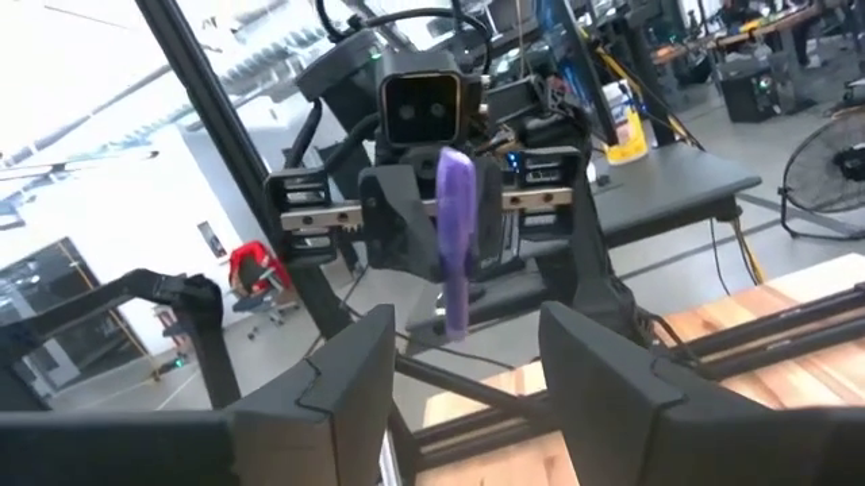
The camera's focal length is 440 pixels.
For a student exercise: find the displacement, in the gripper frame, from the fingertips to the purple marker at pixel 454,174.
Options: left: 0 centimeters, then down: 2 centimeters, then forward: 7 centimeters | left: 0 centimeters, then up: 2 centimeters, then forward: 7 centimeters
left: 0 centimeters, then up: 2 centimeters, then forward: 7 centimeters
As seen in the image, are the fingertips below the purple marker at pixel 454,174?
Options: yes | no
yes
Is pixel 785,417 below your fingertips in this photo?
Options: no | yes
yes
